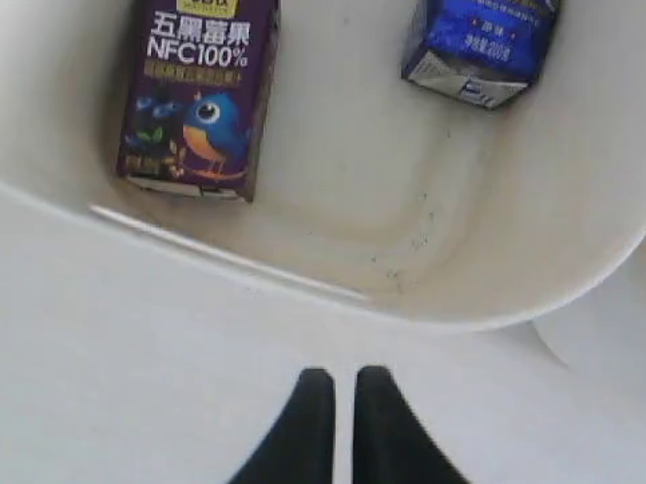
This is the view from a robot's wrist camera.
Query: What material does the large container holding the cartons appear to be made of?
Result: Most likely plastic
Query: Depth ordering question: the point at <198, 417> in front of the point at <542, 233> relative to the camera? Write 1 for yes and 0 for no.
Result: 0
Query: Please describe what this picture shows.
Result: The picture shows a pale container holding a purple carton with a cartoon bird on it and a blue carton, with the dark tips of a gripper visible at the bottom edge.
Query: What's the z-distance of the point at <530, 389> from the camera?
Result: Roughly 27.4 cm.
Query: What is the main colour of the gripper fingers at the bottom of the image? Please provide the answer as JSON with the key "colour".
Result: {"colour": "black"}
